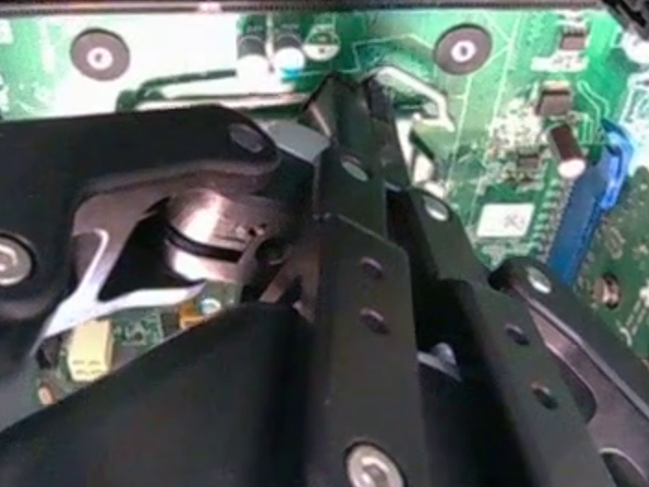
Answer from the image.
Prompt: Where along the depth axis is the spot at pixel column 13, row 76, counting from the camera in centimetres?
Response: around 14.6 centimeters

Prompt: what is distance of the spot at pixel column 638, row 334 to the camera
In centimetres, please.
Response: around 16.5 centimeters

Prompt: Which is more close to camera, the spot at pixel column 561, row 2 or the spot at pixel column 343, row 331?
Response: the spot at pixel column 343, row 331

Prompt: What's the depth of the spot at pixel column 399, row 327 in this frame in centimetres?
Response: around 8.6 centimeters

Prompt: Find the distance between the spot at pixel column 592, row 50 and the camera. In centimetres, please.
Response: around 15.5 centimeters

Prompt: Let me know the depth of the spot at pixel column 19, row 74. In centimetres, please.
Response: around 14.6 centimeters

